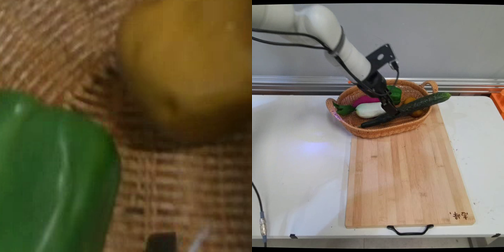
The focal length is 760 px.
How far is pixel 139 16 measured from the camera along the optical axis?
0.269m

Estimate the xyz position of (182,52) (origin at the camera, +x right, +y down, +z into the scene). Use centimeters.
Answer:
(1.9, -2.6, 26.1)

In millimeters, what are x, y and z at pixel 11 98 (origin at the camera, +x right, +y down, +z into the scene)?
(-39, -9, 265)

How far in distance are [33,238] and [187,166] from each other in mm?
75

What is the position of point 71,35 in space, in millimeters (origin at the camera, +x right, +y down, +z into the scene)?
(-22, -37, 315)

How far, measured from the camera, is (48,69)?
0.313 m

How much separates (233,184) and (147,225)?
0.119 ft

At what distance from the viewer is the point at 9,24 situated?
301 millimetres

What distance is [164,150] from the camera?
29.7 cm

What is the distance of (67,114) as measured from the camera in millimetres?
262

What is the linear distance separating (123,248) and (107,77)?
2.88 inches

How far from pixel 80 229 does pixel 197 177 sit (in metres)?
0.061

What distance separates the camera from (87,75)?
31.7 centimetres

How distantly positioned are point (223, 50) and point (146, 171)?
6.2 cm

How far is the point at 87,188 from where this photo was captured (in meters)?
0.250

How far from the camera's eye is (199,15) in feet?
0.863

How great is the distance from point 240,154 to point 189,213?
3.0 centimetres

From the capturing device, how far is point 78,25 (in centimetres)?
31.4
